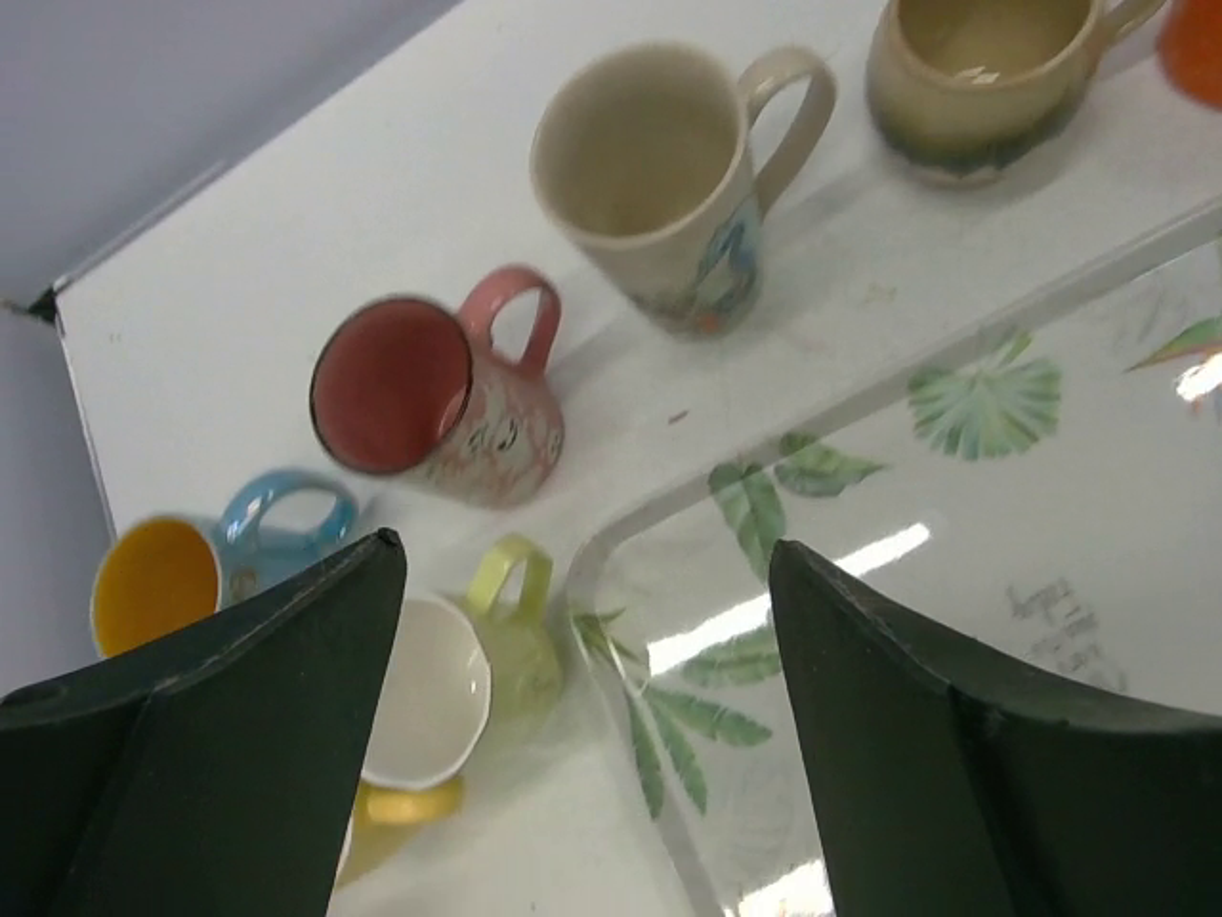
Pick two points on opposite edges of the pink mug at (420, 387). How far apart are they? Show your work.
Real size ~ 12.3 cm
Edge pixels: (311, 389), (544, 385)
Size in the image = sqrt((544 - 311)**2 + (389 - 385)**2) = 233 px
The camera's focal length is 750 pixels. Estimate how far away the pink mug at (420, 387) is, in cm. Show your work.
Distance = focal length * real size / size in the image = 750 * 12.3 / 233 = 39.6 cm
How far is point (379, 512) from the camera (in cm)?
47.8
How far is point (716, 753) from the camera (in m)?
0.381
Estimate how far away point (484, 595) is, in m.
0.336
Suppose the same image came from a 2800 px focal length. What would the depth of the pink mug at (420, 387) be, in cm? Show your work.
Distance = focal length * real size / size in the image = 2800 * 12.3 / 233 = 147.8 cm
